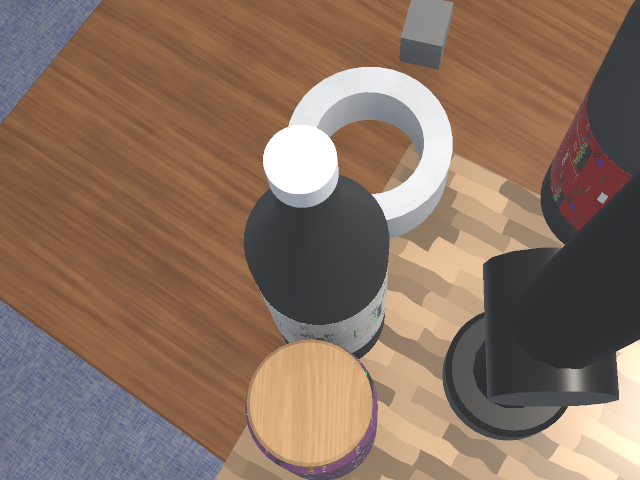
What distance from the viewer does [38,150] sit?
2.353 ft

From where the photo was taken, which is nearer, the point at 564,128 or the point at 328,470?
the point at 328,470

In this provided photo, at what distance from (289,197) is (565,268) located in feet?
0.370

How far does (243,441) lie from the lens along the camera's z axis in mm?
646

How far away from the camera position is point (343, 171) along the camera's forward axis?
69.9 cm

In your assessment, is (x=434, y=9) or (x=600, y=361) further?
(x=434, y=9)

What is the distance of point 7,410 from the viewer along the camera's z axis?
1.299 metres

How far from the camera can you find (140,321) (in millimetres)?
675

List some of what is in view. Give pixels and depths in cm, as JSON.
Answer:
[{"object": "jar", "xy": [313, 409], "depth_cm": 51.8}]

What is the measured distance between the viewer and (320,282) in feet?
1.512

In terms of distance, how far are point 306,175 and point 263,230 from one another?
88 millimetres

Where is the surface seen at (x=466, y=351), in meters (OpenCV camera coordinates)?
(0.096, 0.073, 0.620)

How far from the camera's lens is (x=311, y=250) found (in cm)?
44.2

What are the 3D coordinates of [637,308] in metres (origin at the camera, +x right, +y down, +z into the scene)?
(0.111, 0.024, 0.329)

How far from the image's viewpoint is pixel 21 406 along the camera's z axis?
1300 millimetres

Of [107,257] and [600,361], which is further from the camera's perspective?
[107,257]

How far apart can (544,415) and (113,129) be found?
0.378 meters

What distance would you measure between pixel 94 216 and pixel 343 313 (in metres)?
0.277
